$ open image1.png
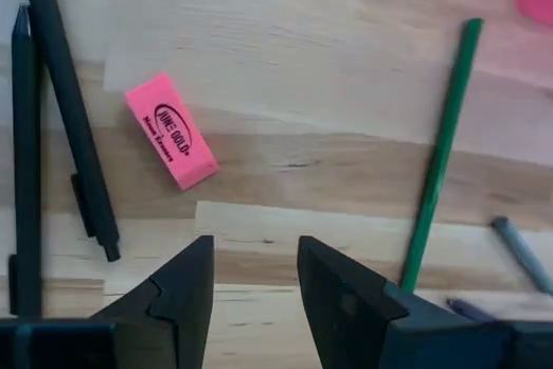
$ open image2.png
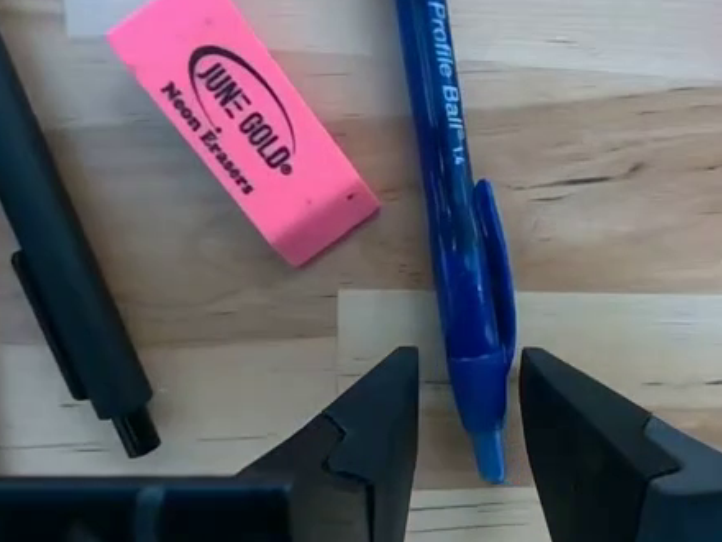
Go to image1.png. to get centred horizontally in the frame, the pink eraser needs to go right.
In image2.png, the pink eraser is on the left.
